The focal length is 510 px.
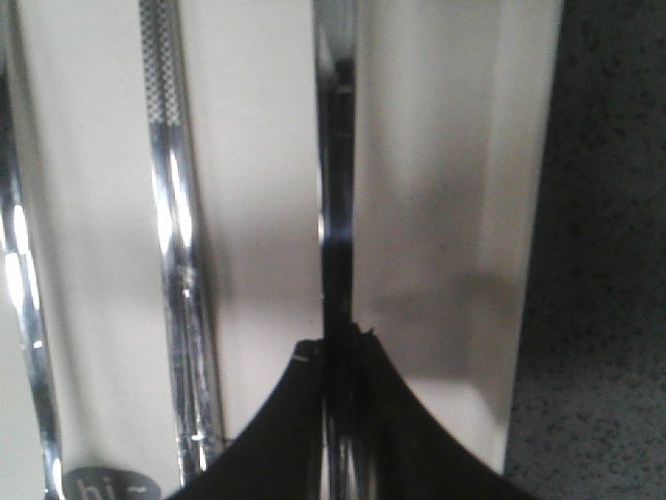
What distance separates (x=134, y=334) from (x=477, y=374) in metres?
0.094

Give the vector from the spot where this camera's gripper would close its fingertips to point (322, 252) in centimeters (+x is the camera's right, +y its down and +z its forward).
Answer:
(-0.5, -2.9, 0.0)

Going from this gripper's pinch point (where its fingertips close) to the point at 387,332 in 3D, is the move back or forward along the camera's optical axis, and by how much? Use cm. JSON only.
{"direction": "forward", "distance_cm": 2.1}

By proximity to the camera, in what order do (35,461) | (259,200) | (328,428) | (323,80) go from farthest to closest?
(35,461)
(259,200)
(323,80)
(328,428)

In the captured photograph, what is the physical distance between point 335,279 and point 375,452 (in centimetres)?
5.0

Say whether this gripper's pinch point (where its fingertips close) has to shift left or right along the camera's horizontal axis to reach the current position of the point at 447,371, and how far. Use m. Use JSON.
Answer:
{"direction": "right", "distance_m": 0.029}

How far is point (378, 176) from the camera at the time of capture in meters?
0.126

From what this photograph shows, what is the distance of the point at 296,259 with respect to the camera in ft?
0.439

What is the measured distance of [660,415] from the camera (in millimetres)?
141

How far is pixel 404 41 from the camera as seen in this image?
0.117 meters

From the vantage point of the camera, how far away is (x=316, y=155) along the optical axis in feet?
0.402

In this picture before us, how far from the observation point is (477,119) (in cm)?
12.1

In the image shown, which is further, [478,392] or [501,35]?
[478,392]

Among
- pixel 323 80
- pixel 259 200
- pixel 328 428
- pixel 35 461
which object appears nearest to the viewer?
pixel 328 428

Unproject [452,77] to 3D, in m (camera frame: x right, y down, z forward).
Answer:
(0.028, -0.037, 0.119)

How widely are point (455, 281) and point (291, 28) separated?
0.073 metres

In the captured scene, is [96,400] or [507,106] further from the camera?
[96,400]

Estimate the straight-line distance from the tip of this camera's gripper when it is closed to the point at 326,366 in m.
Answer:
0.017

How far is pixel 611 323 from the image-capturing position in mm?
135

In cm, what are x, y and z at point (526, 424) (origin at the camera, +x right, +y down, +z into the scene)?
(5.5, 5.2, 14.5)

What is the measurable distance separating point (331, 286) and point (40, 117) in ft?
0.272

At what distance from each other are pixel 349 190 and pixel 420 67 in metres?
0.034

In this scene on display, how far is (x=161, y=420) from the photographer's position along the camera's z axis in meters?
0.150

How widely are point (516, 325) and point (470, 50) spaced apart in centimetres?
7.1

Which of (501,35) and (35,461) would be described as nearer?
(501,35)

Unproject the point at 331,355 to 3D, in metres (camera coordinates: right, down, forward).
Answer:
(0.000, 0.024, 0.105)

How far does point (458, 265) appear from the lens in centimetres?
13.1
